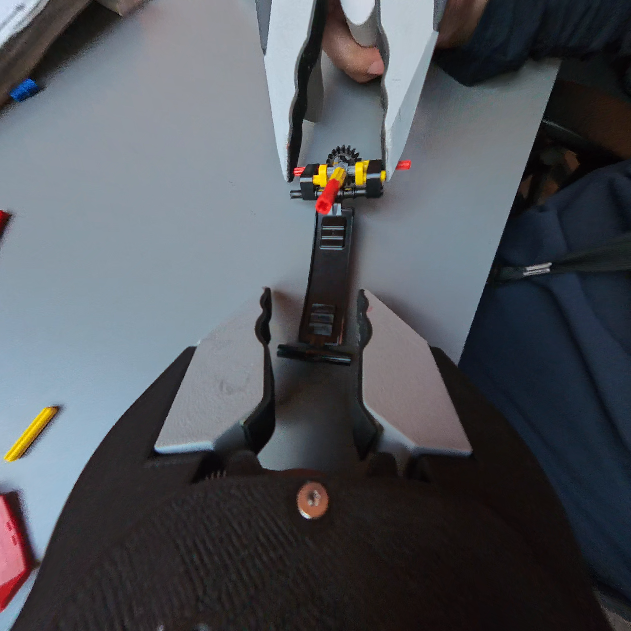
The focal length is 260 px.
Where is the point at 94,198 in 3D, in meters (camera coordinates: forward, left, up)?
(0.156, 0.130, 0.069)

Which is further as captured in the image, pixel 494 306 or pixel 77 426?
pixel 494 306

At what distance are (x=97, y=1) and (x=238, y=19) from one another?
0.334 ft

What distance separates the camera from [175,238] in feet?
0.518

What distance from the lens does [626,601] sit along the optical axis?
0.707 feet

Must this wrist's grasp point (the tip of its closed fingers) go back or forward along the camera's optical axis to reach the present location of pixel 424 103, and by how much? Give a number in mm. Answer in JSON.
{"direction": "forward", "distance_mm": 78}

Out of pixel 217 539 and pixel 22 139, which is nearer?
pixel 217 539

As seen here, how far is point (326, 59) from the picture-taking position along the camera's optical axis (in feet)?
0.736

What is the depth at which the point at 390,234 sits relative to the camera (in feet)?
0.609

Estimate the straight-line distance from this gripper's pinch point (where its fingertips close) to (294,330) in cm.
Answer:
2.6

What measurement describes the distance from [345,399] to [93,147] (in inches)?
8.56

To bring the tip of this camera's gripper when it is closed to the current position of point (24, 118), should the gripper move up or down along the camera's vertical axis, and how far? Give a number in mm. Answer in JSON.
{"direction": "up", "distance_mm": 106}

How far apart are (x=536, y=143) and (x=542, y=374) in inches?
42.84

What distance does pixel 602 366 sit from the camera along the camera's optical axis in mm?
166

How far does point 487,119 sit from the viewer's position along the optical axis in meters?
0.238

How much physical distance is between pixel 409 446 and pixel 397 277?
131 mm

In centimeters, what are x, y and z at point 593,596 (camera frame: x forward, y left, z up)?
(4.3, -4.5, -4.5)

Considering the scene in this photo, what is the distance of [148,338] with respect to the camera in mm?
140

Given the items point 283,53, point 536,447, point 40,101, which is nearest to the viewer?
point 283,53

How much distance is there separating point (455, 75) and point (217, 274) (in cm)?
28.4

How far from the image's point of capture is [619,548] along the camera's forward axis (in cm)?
17.8

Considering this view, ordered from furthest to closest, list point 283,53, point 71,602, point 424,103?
point 424,103, point 283,53, point 71,602

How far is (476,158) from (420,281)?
13.2 cm

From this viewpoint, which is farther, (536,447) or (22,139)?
(536,447)

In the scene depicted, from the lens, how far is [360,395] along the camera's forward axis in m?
0.075

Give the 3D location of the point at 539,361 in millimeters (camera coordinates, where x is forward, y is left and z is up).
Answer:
(198, -168, -34)

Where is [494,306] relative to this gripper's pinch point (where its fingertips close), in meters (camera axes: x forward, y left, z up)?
(0.074, -0.153, -0.007)
